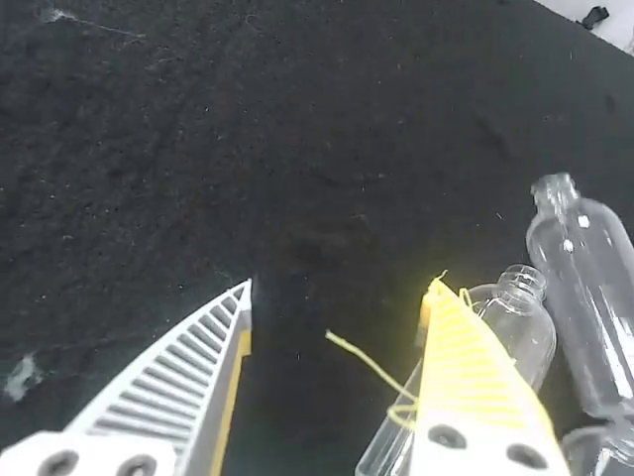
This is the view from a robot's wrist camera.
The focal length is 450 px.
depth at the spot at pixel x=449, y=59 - 0.275 meters.
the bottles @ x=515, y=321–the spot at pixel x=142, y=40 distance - 0.213 meters.
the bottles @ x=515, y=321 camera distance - 0.162 meters.
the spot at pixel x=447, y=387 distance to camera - 0.093 meters.
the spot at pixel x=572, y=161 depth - 0.271 meters.
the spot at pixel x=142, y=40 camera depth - 0.227 meters.
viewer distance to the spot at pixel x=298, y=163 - 0.219 meters.
